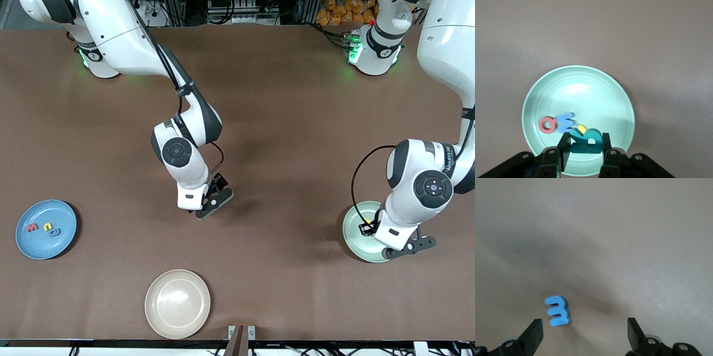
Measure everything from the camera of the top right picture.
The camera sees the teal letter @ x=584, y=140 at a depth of 5.6 inches.
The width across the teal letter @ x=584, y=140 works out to 1.1 inches.
